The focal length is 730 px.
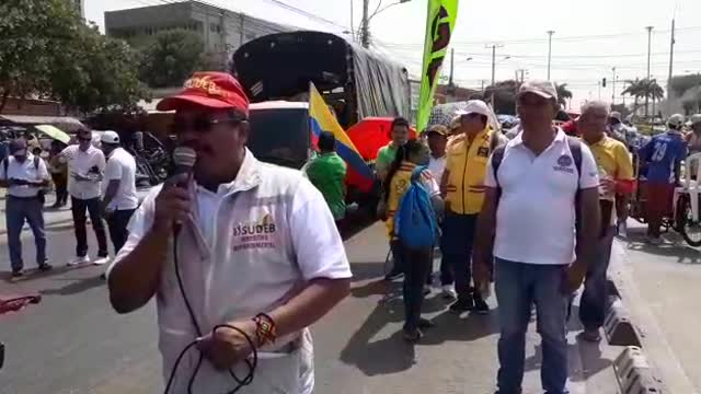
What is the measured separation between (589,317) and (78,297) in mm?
5107

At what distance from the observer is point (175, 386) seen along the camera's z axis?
2070 mm

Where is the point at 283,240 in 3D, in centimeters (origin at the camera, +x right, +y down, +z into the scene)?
(-19, 12, 204)

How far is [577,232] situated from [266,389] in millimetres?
2582

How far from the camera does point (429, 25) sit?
9719 millimetres

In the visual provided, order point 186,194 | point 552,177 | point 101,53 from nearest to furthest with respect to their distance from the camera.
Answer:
point 186,194 → point 552,177 → point 101,53

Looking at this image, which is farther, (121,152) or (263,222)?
(121,152)

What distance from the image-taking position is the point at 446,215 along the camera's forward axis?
6629mm

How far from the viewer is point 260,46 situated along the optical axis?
13.5 m

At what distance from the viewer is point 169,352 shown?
2082 mm

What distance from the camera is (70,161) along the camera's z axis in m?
9.45

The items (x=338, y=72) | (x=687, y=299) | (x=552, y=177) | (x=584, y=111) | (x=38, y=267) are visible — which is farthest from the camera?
(x=338, y=72)

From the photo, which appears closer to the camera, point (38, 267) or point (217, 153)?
point (217, 153)

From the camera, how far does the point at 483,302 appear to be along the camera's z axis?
673cm

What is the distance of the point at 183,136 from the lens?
6.67ft

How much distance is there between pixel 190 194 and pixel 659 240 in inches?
409

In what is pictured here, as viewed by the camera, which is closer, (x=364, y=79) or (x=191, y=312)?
(x=191, y=312)

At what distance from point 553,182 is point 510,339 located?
3.06 ft

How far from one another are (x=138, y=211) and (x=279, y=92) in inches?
460

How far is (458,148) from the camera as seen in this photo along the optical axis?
6.37m

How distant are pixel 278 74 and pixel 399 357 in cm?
899

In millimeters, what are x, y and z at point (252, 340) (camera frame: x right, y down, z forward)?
(-255, 374, 1907)

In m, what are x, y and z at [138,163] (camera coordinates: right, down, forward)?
(-5.48, -0.86, 18.98)
